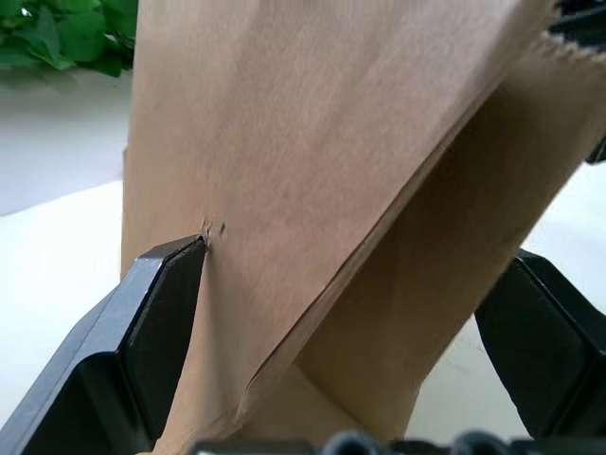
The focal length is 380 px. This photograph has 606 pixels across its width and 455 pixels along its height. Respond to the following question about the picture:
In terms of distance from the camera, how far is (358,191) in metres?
0.063

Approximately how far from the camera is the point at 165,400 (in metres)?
0.073

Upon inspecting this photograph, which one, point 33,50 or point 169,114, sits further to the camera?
point 33,50

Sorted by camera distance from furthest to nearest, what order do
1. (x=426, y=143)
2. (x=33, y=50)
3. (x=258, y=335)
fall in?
(x=33, y=50)
(x=258, y=335)
(x=426, y=143)

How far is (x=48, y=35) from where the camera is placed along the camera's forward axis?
10.95 inches

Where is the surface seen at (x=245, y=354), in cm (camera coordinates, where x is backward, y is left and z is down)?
(-8.1, 1.2, 2.7)

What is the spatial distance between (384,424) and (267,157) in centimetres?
7.5

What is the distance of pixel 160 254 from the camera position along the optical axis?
79mm

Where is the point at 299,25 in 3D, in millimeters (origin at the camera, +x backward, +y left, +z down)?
(-77, 0, -42)

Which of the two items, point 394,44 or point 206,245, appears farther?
point 206,245

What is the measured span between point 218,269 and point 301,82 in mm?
50

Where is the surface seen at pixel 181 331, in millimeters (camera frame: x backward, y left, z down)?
(-80, 26, 22)

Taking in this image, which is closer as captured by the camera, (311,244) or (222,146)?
(311,244)

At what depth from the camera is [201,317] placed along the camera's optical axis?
4.01 inches

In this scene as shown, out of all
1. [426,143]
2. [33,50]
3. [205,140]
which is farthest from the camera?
[33,50]

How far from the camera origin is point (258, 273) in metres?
0.085

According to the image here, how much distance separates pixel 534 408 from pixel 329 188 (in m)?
0.061

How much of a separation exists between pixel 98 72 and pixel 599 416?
0.411 meters

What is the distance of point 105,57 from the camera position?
33.9 cm

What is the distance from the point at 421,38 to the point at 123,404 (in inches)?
3.01

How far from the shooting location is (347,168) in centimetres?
6.6

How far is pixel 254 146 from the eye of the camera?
3.38 inches

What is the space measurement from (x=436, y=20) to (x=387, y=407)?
8.8 centimetres
